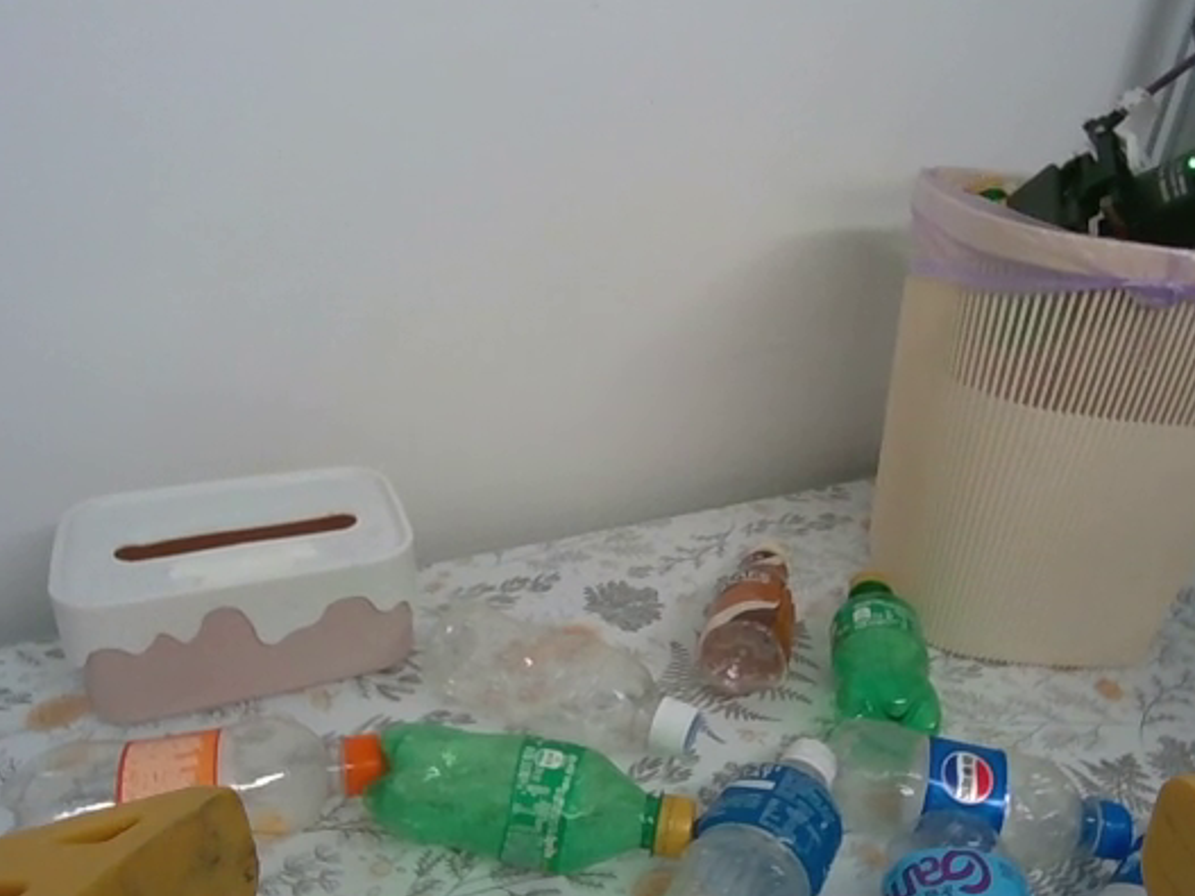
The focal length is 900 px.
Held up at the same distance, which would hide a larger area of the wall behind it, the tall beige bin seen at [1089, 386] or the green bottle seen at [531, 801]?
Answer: the tall beige bin
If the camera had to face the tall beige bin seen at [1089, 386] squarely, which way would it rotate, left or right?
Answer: right
